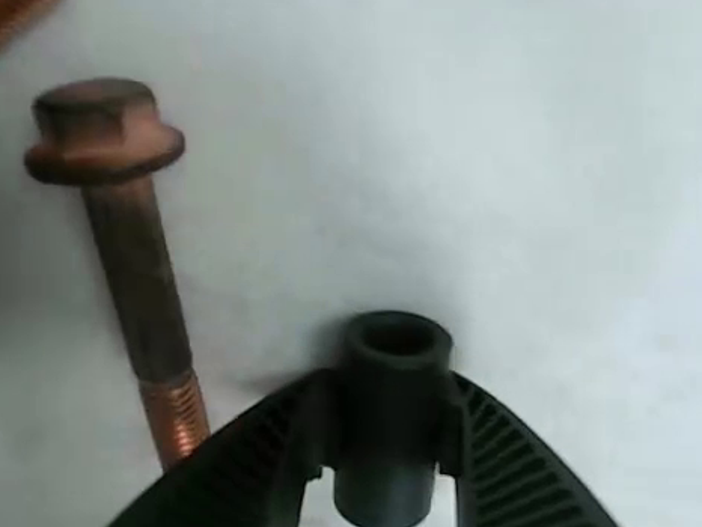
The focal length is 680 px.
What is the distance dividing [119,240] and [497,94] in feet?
0.189

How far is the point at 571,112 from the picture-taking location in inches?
3.76

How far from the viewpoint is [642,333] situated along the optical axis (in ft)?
0.355

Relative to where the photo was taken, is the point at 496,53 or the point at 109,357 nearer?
the point at 496,53

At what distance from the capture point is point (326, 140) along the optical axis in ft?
0.330

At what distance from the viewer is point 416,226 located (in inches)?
4.12

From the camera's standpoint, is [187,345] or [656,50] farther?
[187,345]

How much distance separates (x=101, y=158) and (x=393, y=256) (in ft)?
0.143

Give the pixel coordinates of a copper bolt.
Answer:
[139,261]

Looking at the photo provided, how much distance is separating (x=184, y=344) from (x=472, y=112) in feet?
0.192

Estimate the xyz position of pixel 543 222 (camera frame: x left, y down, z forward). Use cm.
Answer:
(-2.9, -0.6, 10.2)

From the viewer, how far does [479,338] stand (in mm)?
112

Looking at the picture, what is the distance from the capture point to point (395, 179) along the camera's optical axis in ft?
0.334

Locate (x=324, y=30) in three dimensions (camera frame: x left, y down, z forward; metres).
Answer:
(0.003, -0.032, 0.095)

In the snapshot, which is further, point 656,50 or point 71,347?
point 71,347

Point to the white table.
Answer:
(656,163)

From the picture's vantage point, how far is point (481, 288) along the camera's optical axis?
108 mm

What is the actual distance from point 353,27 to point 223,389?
0.211ft

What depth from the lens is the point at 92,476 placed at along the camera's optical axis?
132mm
